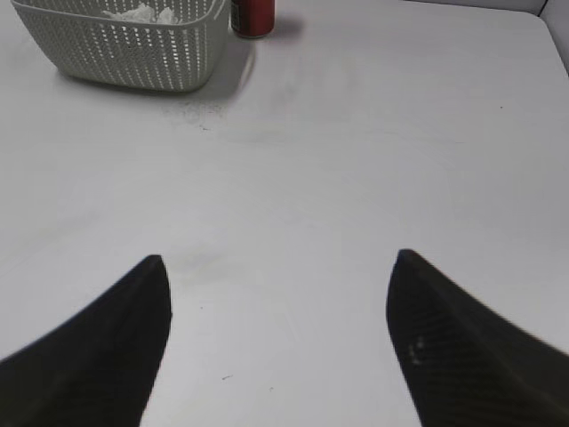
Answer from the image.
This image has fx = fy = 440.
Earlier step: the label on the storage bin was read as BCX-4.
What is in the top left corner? It's a grey basket with small holes and something whitish inside.
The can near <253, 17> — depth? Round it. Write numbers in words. Nineteen inches.
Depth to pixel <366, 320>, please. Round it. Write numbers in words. Thirteen inches.
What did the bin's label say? BCX-4
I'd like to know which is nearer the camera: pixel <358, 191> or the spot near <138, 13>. Pixel <358, 191>.
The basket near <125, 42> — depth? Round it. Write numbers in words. Sixteen inches.
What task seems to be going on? Unclear; the gripper isn't holding anything.
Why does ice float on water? Ice floats because it is less dense than liquid water.
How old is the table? Can't tell from the photo.
